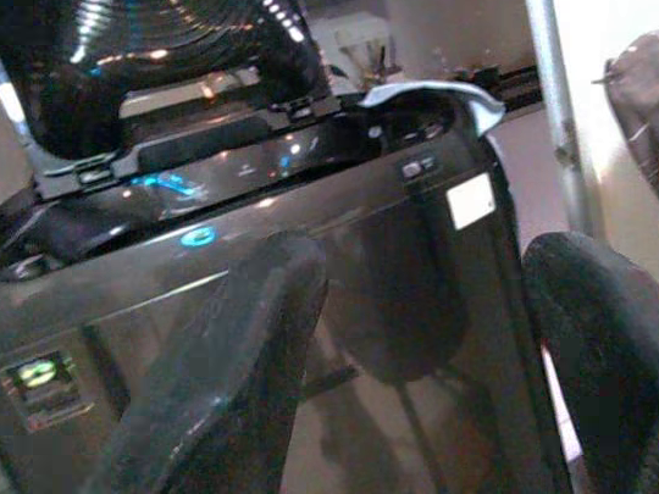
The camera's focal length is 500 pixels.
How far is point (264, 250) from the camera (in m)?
0.085
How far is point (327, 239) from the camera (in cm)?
44.4
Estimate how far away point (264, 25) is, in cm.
74.6
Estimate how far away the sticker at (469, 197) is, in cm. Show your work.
Physical size: about 4.1 cm
Opposite edges: (462, 183), (480, 219)
Size in pixels = sqrt((480 - 462)^2 + (219 - 183)^2) = 40 px
Depth = focal length * physical size / size in pixels = 500 * 4.1 / 40 = 51.2 cm
